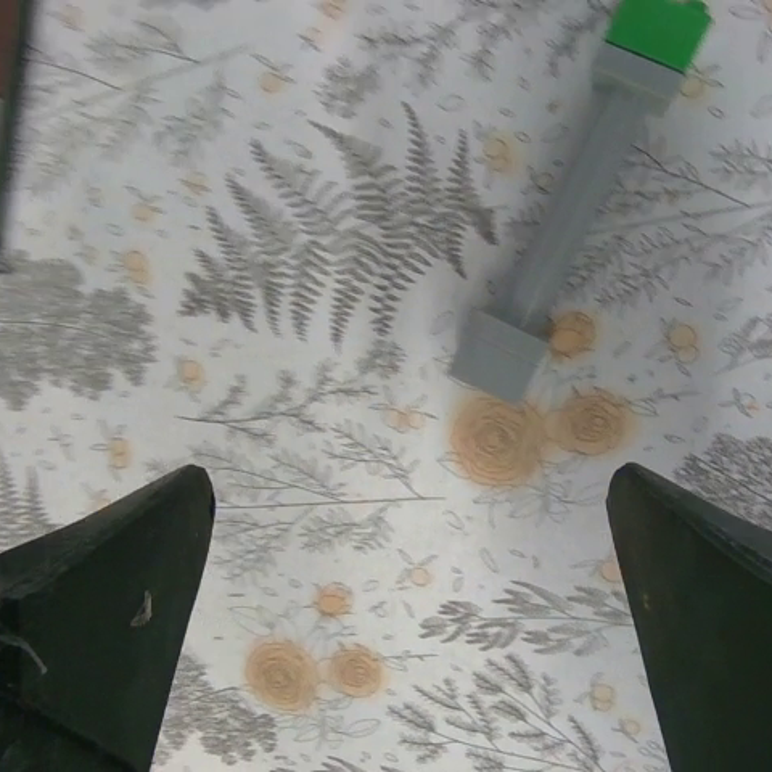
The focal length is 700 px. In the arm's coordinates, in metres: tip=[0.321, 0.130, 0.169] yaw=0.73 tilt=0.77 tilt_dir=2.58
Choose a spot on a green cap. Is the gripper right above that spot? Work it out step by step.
Green cap: pixel (655, 41)
Going straight down, the gripper lands at: (498, 393)
Offset right in the image ≈ 0.053 m
Offset up in the image ≈ 0.125 m
Image right, in the arm's axes = (cos(yaw), sin(yaw)) = (cos(0.73), sin(0.73)) = (0.745, 0.667)
Image up, in the arm's axes = (-sin(yaw), cos(yaw)) = (-0.667, 0.745)
Move = offset right · image right + offset up · image up = 0.053 · (0.745, 0.667) + 0.125 · (-0.667, 0.745) = (-0.044, 0.128) m
Goal = tip + move = (0.321, 0.130) + (-0.044, 0.128) = (0.277, 0.258) m
Length of the move = √((-0.044)² + 0.128²) = 0.135 m
Lined up (within 0.02 m)? 0.135 ≥ 0.02, so no
